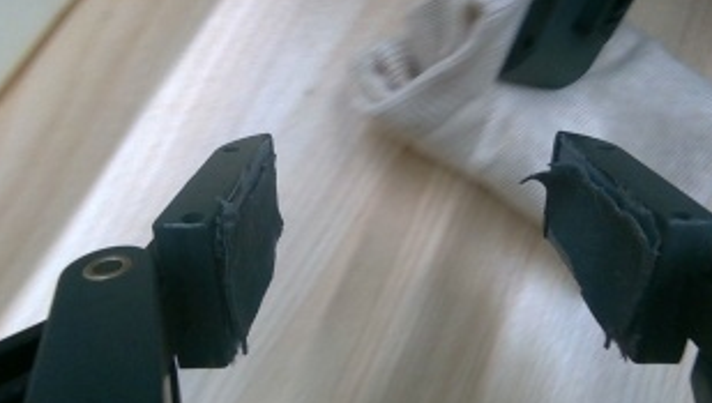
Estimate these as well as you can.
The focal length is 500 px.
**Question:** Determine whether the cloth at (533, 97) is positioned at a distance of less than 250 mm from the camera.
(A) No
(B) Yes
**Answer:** (B) Yes

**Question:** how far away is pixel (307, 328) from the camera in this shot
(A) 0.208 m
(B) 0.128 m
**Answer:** (B) 0.128 m

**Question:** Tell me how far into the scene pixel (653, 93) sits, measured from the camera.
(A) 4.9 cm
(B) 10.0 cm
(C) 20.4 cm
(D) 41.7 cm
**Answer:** (B) 10.0 cm

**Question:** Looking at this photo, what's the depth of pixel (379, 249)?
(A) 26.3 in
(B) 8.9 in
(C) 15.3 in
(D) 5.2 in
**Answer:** (D) 5.2 in

